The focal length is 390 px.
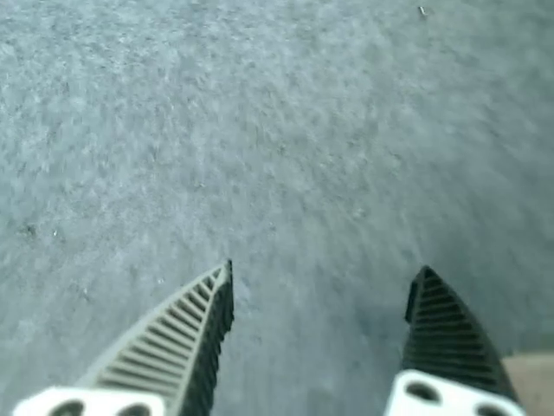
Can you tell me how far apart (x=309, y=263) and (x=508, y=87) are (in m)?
0.136

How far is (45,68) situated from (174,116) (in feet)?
0.254

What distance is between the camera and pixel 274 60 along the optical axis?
0.205m

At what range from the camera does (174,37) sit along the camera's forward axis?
0.686ft

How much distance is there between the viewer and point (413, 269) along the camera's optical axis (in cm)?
19.6

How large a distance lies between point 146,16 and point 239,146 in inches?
3.45

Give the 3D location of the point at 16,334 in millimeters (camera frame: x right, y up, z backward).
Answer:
(-135, -64, -204)

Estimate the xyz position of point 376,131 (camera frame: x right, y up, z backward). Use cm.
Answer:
(5.2, 4.1, -20.2)

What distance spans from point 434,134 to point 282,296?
114mm

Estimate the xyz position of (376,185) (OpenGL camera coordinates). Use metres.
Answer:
(0.051, 0.012, -0.199)

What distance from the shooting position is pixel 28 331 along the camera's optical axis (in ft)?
0.667

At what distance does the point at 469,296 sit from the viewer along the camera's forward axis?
195mm

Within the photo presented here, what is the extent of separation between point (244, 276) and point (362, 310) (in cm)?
6.1

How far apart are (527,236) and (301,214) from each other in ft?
0.374

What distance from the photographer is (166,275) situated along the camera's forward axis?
0.200 meters

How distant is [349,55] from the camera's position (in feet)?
0.669

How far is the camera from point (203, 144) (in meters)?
0.204

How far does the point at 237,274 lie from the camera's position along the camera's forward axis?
196mm
